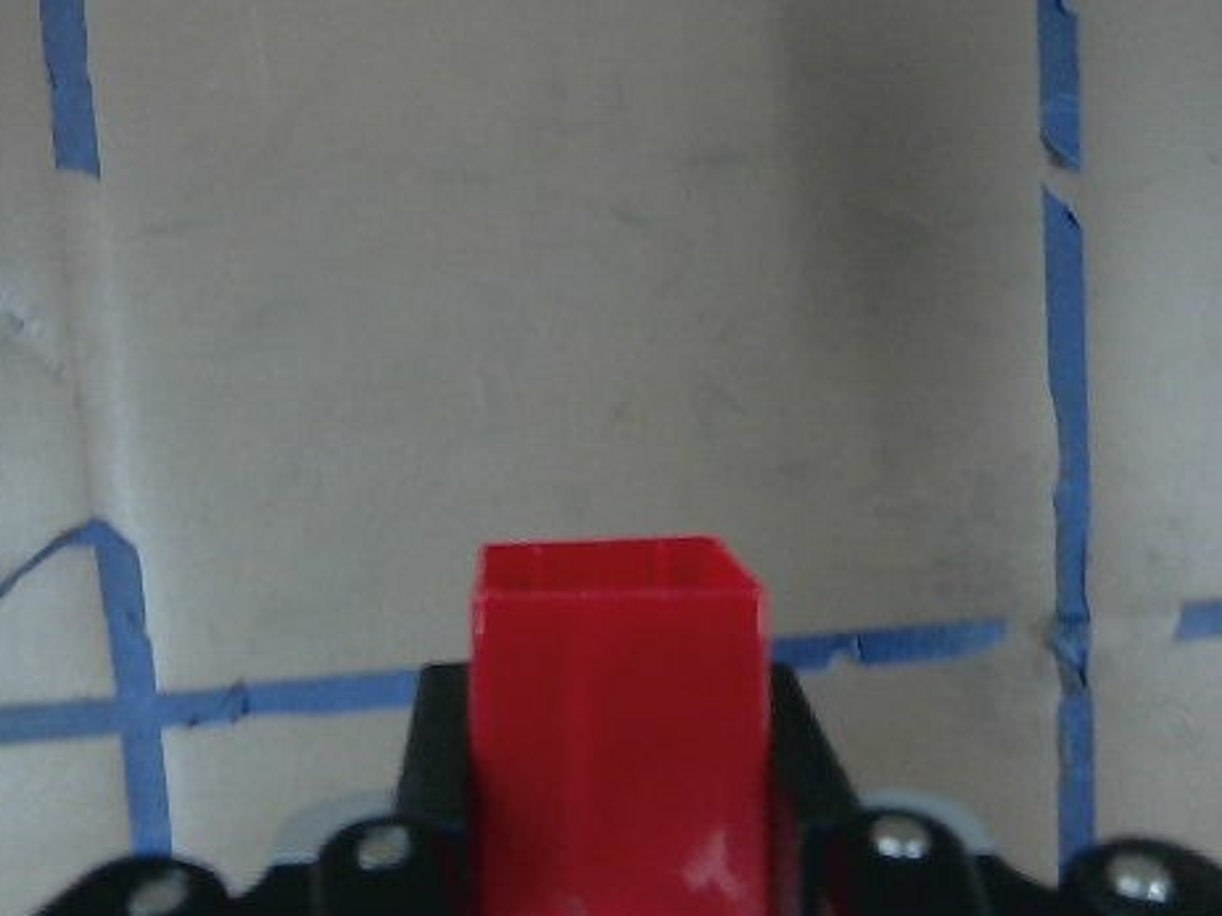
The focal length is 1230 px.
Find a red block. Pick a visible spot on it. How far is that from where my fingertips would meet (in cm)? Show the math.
Where the fingertips would meet: pixel (605, 737), depth ≈ 16.0 cm
Red block: pixel (618, 677), depth ≈ 13.2 cm
Ahead = object depth − fingertip depth = 13.2 − 16.0 = -2.8 cm
Right of the fingertips ≈ -0.1 cm
Down from the fingertips ≈ -1.7 cm
Straight-line distance = √(ahead² + right² + down²) = √((-2.8)² + (-0.1)² + (-1.7)²) = 3.3 cm
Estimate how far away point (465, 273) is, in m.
0.30
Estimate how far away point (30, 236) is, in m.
0.29
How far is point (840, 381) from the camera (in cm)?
30.5
